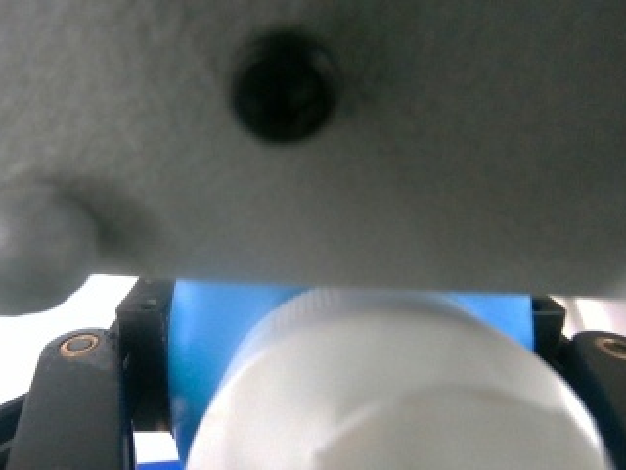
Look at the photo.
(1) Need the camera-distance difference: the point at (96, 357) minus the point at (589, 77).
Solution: about 1.3 inches
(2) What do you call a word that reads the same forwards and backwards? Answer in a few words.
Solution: A palindrome
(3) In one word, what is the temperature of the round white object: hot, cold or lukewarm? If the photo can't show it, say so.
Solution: Can't tell
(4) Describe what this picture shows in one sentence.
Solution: A close-up from a gripper camera shows a dark grey panel above a round white object, with something blue behind it and black gripper parts on either side.
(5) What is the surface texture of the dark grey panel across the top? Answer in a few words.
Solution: Slightly rough and grainy
